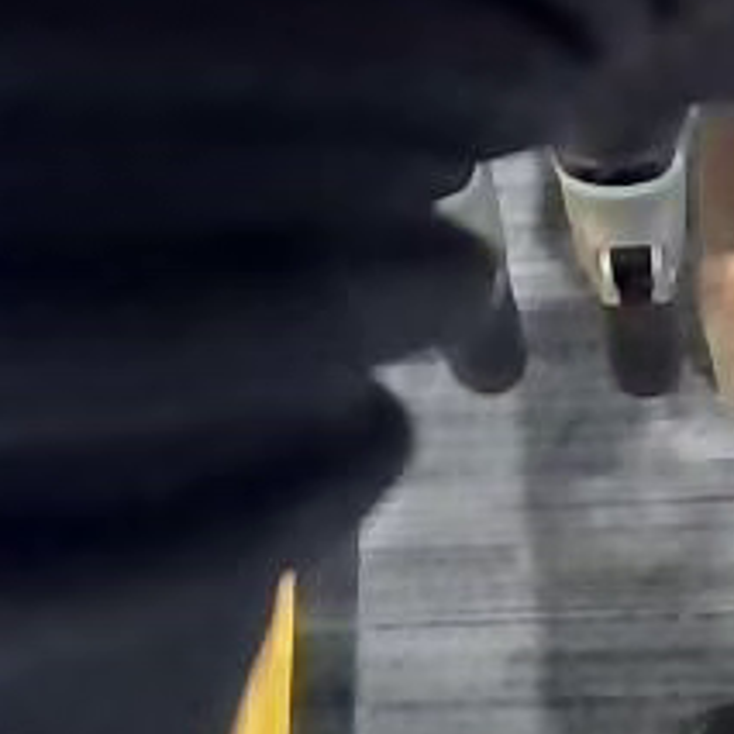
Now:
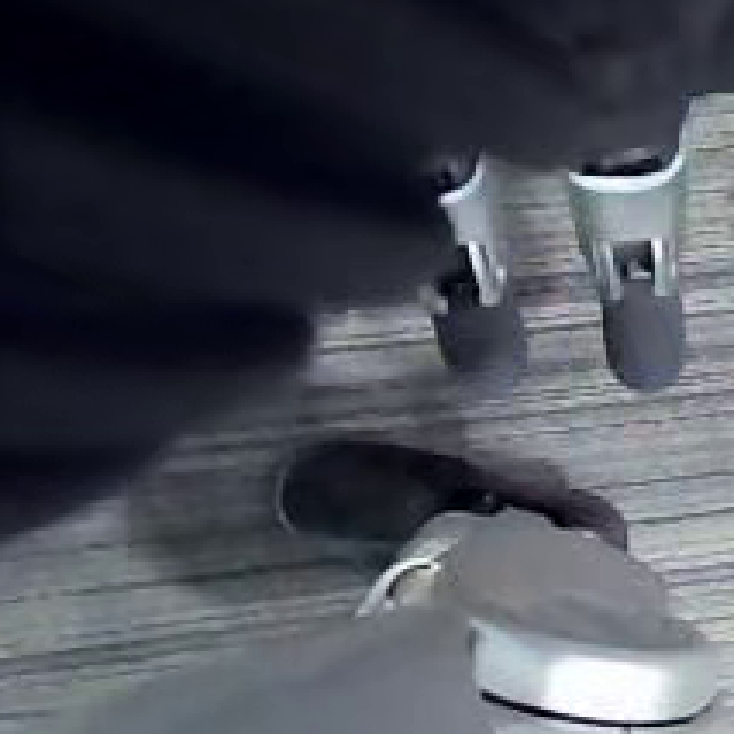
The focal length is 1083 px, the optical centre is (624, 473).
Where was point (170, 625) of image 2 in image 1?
out of view
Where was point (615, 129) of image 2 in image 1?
on the gripper
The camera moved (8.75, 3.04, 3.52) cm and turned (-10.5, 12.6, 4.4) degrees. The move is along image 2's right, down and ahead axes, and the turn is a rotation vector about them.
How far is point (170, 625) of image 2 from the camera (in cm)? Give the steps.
In image 1: out of view, so can't triangulate
Depth by eye ~ 55.3 cm
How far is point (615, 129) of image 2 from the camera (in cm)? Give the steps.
In image 1: it moves with the camera, so can't triangulate
Depth by eye ~ 8.8 cm
